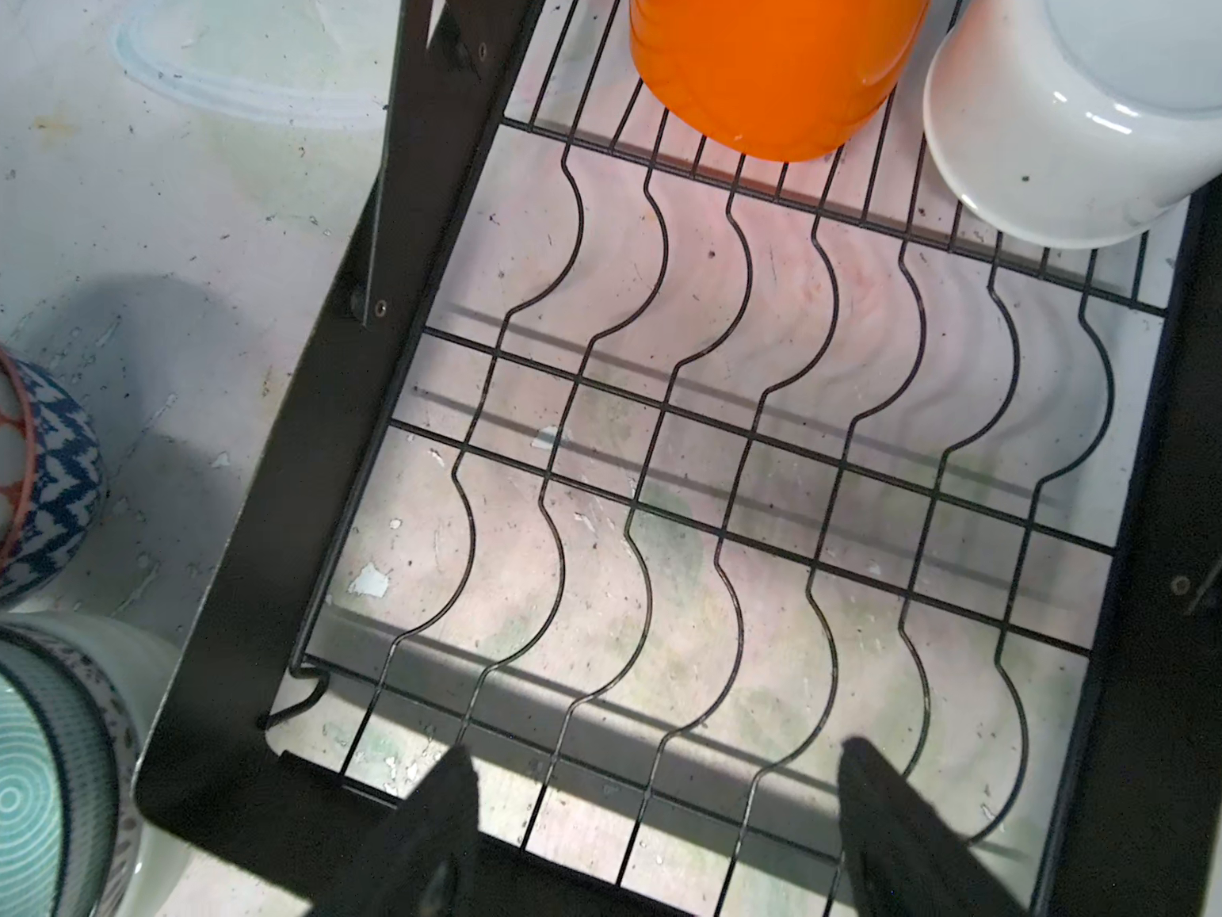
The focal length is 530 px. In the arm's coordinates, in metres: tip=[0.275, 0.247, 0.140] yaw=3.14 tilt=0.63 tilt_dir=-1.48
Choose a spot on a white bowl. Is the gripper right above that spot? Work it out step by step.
White bowl: at (1112, 106)
Spot straight below the gripper: (668, 646)
Offset right in the image ≈ 0.135 m
Offset up in the image ≈ 0.159 m
Image right, in the arm's axes = (cos(yaw), sin(yaw)) = (cos(3.14), sin(3.14)) = (-1.000, 0.002)
Image up, in the arm's axes = (-sin(yaw), cos(yaw)) = (-0.002, -1.000)
Move = offset right · image right + offset up · image up = 0.135 · (-1.000, 0.002) + 0.159 · (-0.002, -1.000) = (-0.135, -0.159) m
Target = tip + move = (0.275, 0.247) + (-0.135, -0.159) = (0.140, 0.088) m
Length of the move = √((-0.135)² + (-0.159)²) = 0.209 m
Lined up (within 0.02 m)? 0.209 ≥ 0.02, so no
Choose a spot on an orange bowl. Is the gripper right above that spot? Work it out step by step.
Orange bowl: at (766, 55)
Spot straight below the gripper: (668, 646)
Offset right in the image ≈ 0.036 m
Offset up in the image ≈ 0.193 m
Image right, in the arm's axes = (cos(yaw), sin(yaw)) = (cos(3.14), sin(3.14)) = (-1.000, 0.002)
Image up, in the arm's axes = (-sin(yaw), cos(yaw)) = (-0.002, -1.000)
Move = offset right · image right + offset up · image up = 0.036 · (-1.000, 0.002) + 0.193 · (-0.002, -1.000) = (-0.036, -0.193) m
Target = tip + move = (0.275, 0.247) + (-0.036, -0.193) = (0.239, 0.054) m
Length of the move = √((-0.036)² + (-0.193)²) = 0.196 m
Lined up (within 0.02 m)? 0.196 ≥ 0.02, so no
